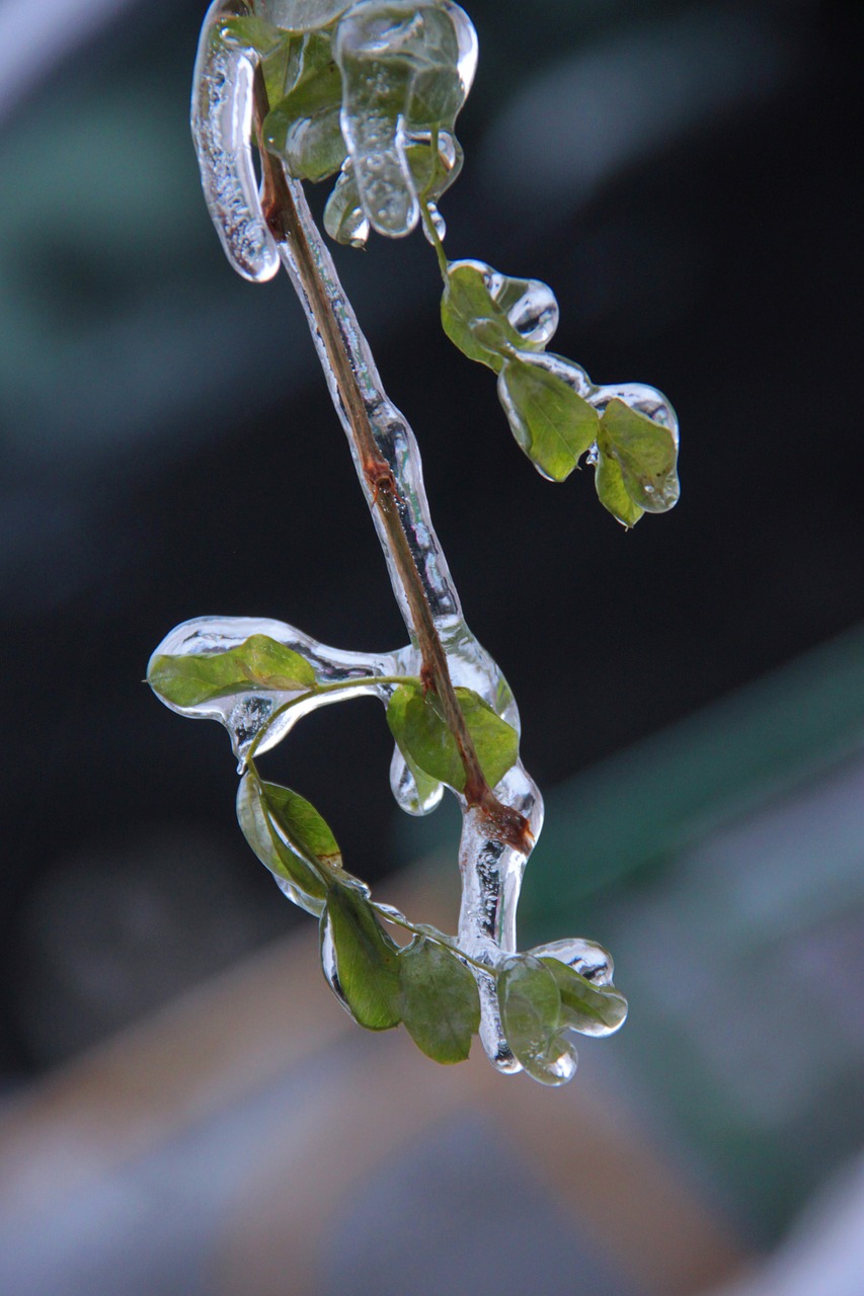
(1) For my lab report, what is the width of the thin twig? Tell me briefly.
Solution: Close to 0.1 inches.
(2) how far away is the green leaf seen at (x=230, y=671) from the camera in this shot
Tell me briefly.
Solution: Depth: 7.3 inches.
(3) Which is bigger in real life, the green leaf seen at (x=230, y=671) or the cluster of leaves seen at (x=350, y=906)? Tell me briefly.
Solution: Probably the cluster of leaves.
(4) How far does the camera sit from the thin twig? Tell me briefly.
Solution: Roughly 7.2 inches from the viewpoint.
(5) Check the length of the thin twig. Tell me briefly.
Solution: I'd put the thin twig at 3.7 inches.
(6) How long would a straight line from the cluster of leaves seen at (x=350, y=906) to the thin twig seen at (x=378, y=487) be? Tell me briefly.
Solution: They're about 1.9 inches apart.
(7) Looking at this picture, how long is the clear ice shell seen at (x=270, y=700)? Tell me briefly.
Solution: I make the clear ice shell seen at (x=270, y=700) about 1.3 inches.
